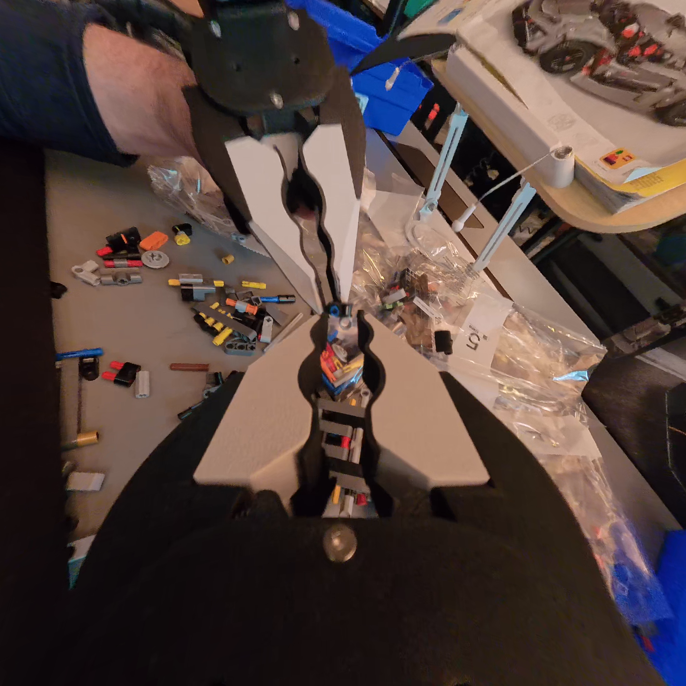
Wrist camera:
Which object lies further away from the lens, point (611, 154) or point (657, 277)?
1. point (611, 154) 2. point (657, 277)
2. point (657, 277)
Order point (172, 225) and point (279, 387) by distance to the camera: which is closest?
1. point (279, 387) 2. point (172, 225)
1. point (279, 387)
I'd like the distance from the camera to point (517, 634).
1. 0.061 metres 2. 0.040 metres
2. 0.040 metres
